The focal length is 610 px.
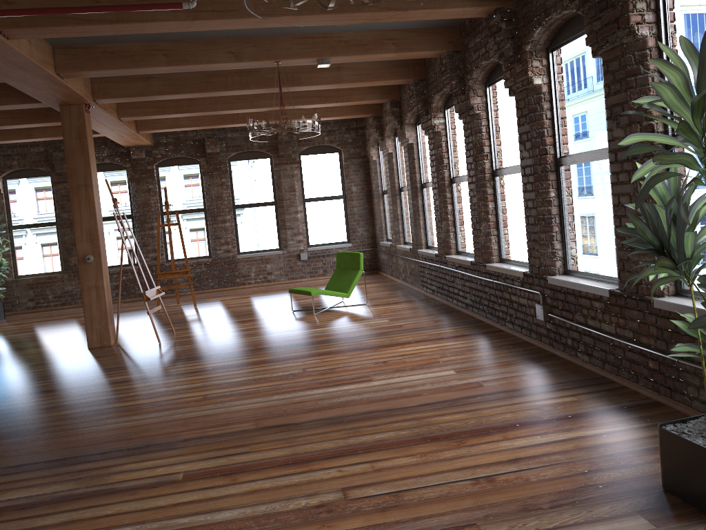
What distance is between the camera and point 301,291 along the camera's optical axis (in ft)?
28.8

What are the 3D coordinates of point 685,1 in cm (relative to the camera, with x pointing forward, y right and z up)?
(375, 204, 144)

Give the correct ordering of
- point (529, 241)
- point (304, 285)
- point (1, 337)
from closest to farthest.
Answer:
point (529, 241) → point (1, 337) → point (304, 285)

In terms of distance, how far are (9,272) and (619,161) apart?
11786mm

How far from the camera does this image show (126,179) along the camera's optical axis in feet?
41.2

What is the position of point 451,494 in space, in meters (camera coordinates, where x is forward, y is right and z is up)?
(3.06, 0.49, -1.29)

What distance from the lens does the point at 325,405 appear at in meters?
4.64

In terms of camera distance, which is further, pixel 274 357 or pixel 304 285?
pixel 304 285

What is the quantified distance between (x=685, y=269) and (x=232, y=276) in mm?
10704

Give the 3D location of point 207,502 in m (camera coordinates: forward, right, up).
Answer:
(3.23, -0.77, -1.40)

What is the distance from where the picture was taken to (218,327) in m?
8.42

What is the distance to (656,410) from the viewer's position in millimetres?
3912

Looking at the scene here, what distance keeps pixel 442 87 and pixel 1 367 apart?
20.6 feet

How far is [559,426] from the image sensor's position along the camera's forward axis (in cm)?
381

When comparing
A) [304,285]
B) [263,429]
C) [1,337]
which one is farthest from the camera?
[304,285]

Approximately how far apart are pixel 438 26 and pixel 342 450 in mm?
4892

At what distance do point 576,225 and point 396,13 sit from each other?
3178 millimetres

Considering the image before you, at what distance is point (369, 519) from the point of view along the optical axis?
9.51 feet

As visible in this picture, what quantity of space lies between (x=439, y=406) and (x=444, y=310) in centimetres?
376

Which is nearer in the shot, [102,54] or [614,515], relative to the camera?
[614,515]

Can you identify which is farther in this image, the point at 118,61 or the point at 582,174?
the point at 118,61

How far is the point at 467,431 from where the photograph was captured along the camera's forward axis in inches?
152

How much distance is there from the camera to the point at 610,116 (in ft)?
14.1
